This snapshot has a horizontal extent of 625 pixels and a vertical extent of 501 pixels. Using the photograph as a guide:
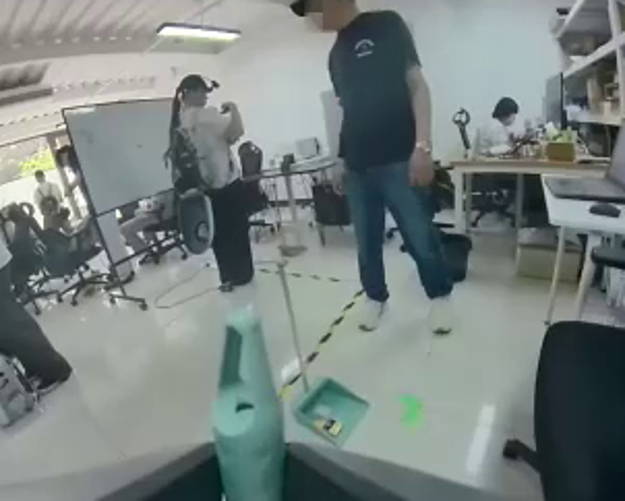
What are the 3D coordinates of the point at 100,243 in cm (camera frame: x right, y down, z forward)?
(-228.1, -13.6, 293.2)

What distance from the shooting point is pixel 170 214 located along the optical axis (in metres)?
3.420

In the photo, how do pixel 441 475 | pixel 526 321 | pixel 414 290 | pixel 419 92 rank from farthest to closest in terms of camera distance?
pixel 414 290 → pixel 526 321 → pixel 419 92 → pixel 441 475

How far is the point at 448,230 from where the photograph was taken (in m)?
2.779

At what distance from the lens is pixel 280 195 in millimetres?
4946

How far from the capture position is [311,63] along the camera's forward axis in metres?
4.155

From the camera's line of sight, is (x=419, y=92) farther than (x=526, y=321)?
No

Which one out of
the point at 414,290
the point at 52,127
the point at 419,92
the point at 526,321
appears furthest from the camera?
the point at 52,127

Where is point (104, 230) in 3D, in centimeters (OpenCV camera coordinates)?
(-203.2, -24.7, 268.7)

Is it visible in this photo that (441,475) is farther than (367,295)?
No

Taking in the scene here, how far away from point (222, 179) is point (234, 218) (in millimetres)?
318

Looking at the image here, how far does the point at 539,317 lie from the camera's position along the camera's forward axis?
1.578 metres

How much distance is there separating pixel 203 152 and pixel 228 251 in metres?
0.769

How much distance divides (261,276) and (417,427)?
1.848 meters

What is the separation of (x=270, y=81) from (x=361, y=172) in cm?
386.2

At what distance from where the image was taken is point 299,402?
1.144 meters

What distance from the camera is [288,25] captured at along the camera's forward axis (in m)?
4.136

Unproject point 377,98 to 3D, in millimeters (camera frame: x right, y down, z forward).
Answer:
(286, -644, 1304)

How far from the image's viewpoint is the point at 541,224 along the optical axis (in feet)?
9.467

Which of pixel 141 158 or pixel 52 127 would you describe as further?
pixel 52 127

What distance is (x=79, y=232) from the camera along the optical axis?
2743 millimetres

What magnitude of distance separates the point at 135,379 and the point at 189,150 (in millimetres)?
1535

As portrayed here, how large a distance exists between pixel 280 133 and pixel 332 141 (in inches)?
46.01
